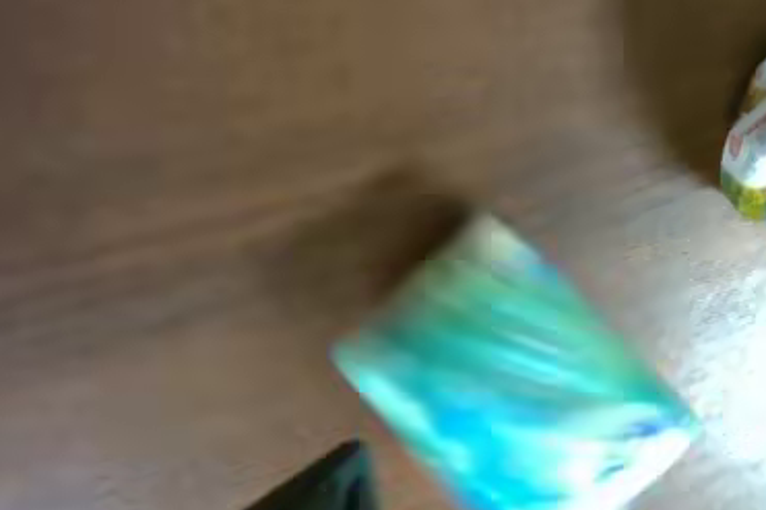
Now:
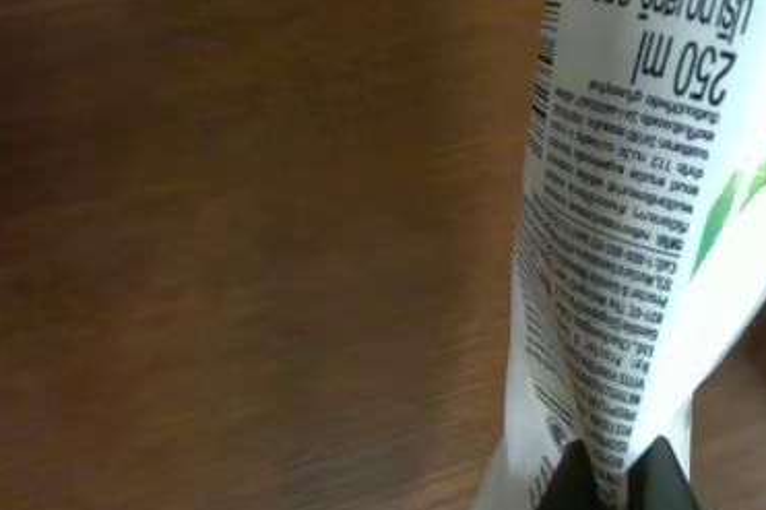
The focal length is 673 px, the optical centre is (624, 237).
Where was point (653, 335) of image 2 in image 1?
out of view
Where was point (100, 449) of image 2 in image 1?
out of view
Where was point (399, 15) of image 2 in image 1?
out of view
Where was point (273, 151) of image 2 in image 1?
out of view
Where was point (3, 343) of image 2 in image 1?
out of view
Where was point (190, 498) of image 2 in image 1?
out of view
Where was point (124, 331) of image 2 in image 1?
out of view
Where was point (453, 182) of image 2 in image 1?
out of view
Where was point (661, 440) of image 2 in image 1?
moved
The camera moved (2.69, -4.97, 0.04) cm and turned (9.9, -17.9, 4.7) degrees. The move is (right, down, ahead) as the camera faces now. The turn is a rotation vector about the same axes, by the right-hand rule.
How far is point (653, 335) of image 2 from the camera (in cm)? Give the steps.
In image 1: out of view, so can't triangulate
Estimated depth ≈ 8.0 cm
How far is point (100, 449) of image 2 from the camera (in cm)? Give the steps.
In image 1: out of view, so can't triangulate
Estimated depth ≈ 17.6 cm
